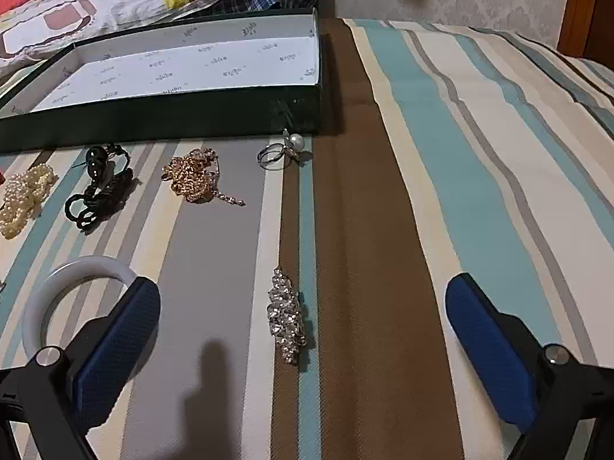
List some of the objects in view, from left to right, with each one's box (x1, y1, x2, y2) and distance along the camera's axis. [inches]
- white bangle bracelet: [21, 255, 138, 359], 5.4 in
- black cord necklace: [65, 143, 135, 232], 7.3 in
- gold chain necklace: [161, 148, 245, 206], 8.0 in
- silver pearl ring: [257, 129, 305, 169], 8.4 in
- silver rhinestone hair clip: [267, 267, 306, 365], 5.4 in

